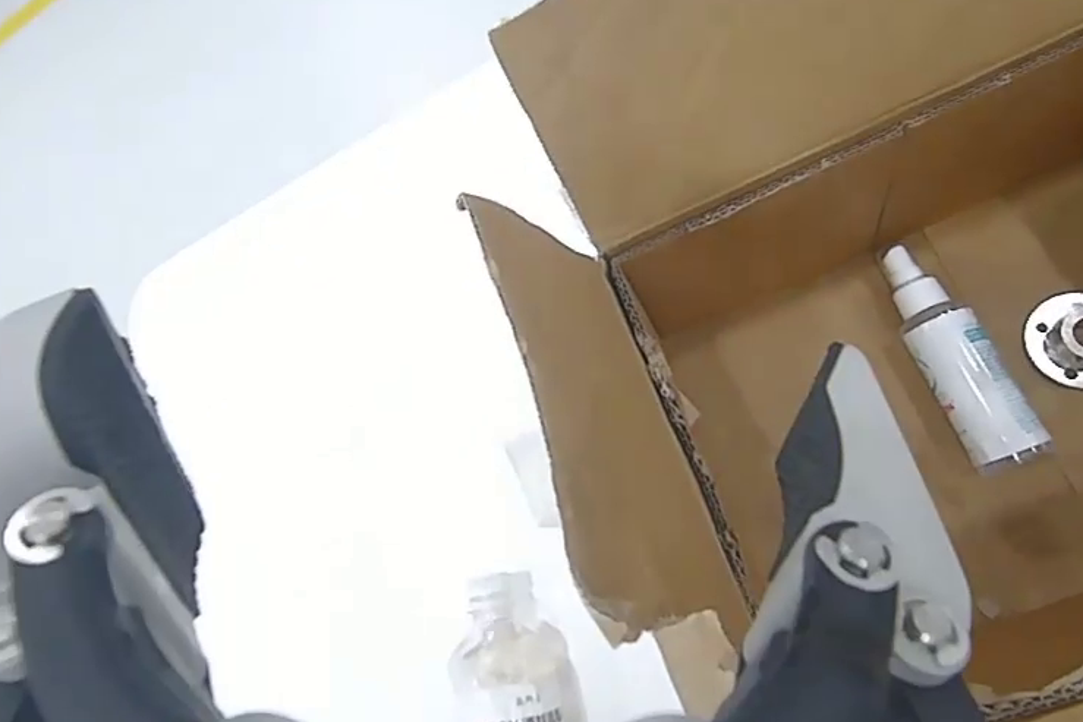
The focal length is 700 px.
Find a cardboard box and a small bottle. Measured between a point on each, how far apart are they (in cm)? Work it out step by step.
Cardboard box: at (985, 37), depth ≈ 29.4 cm
Small bottle: at (998, 429), depth ≈ 36.3 cm
Gap across the image ≈ 19.1 cm
Depth gap = 36.3 - 29.4 = 6.9 cm
Distance = √(gap across the image² + depth gap²) = √(19.1² + 6.9²) = 20.3 cm
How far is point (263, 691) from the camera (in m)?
0.521
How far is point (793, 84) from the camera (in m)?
0.307
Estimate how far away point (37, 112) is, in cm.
195.1
